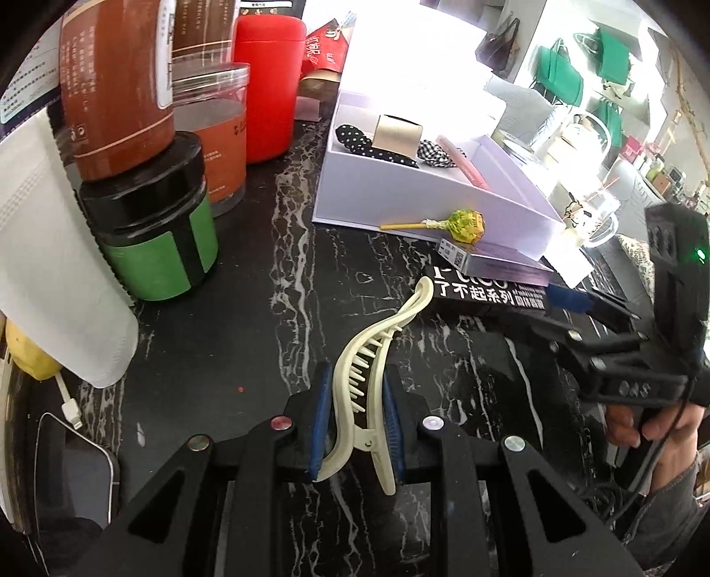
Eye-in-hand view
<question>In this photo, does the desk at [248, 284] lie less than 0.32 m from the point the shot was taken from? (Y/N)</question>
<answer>Y</answer>
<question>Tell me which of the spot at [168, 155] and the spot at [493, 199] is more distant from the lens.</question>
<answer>the spot at [493, 199]</answer>
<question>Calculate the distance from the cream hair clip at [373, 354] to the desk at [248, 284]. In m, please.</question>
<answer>0.086 m</answer>
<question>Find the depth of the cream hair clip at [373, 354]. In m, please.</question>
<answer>0.119 m</answer>
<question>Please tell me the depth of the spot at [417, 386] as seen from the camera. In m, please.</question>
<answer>0.139 m</answer>
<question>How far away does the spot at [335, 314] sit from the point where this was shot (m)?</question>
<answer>0.155 m</answer>
